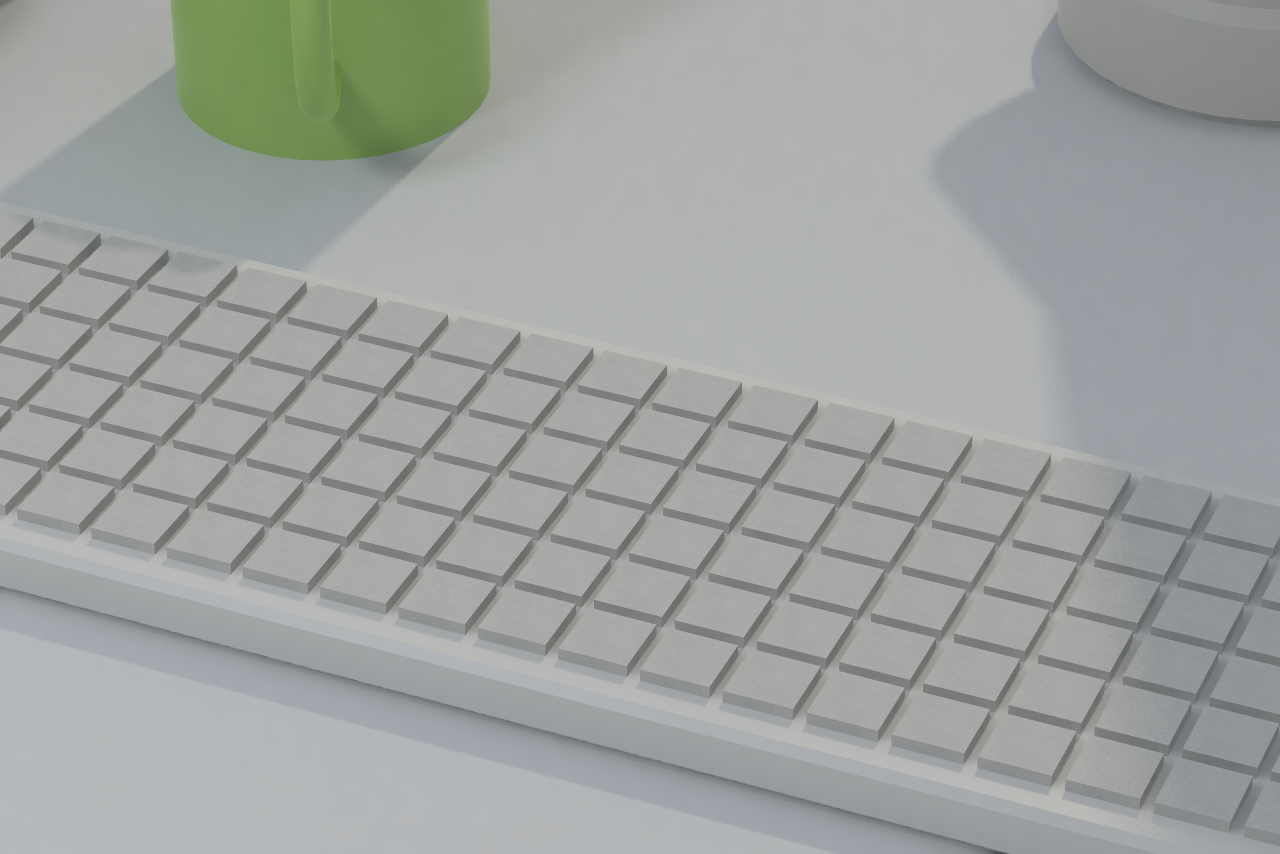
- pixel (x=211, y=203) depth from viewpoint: 110.4 centimetres.
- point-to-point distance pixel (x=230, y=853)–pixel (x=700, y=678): 10.6 centimetres.
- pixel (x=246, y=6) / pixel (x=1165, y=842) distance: 36.6 centimetres.
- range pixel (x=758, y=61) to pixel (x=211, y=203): 16.0 centimetres.
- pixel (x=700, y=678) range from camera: 90.9 centimetres.
